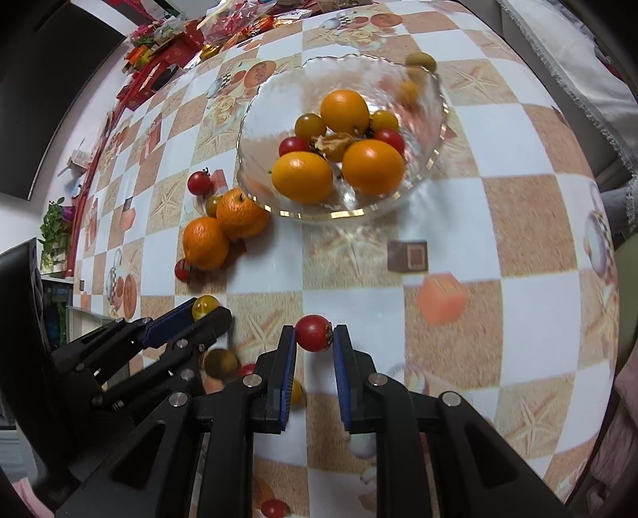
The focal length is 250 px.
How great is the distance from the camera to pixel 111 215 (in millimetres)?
281

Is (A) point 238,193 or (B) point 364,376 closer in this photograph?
(B) point 364,376

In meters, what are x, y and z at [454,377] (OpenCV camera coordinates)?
(0.084, 0.063, 0.118)

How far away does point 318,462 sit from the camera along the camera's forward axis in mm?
137

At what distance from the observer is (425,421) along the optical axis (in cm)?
6.1

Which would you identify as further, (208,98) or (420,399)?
(208,98)

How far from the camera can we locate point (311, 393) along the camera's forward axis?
14.7cm

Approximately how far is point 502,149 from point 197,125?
0.304 meters

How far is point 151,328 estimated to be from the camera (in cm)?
13.7

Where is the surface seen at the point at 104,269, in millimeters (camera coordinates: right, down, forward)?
(-310, -4, 268)

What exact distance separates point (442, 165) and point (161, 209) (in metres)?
0.266

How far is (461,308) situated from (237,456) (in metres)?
0.133

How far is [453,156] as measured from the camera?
13.3 centimetres

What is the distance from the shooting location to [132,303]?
22.6 centimetres

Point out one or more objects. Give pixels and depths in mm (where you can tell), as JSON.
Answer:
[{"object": "red cherry tomato", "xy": [313, 333], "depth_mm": 120}, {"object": "glass bowl", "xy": [263, 104]}]

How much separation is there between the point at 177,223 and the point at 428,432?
24.8cm

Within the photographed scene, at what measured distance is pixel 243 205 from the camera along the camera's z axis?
148 mm

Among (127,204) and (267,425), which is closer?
(267,425)
